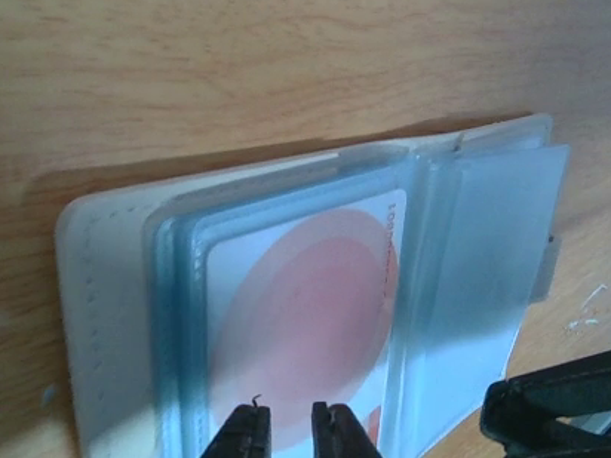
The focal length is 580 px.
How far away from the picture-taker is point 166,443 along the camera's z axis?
10.5 cm

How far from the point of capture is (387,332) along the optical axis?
14.3 cm

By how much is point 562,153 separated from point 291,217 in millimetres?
106

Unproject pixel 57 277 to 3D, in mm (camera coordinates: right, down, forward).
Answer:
(-38, 7, 87)

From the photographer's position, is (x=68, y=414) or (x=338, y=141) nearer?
(x=68, y=414)

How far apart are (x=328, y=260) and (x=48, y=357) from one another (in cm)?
5.5

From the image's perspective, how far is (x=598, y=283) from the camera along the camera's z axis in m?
0.29

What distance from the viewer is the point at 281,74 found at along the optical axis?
106 millimetres

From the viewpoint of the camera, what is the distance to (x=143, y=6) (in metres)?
0.08

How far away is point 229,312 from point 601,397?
0.09 metres

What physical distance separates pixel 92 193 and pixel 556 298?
217 mm

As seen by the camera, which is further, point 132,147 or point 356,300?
point 356,300

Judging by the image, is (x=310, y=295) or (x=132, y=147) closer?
(x=132, y=147)

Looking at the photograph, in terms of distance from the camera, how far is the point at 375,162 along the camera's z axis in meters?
0.13

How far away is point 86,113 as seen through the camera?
8.3 cm

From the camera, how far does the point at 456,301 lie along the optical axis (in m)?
0.16

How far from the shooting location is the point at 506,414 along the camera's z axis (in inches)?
5.62

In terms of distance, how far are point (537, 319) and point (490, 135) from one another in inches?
4.41

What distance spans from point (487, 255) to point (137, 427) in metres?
0.11

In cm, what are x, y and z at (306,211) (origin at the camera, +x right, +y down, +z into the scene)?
(0.0, -0.3, 11.0)

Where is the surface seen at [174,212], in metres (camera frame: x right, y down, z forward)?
(-0.021, -0.003, 0.094)
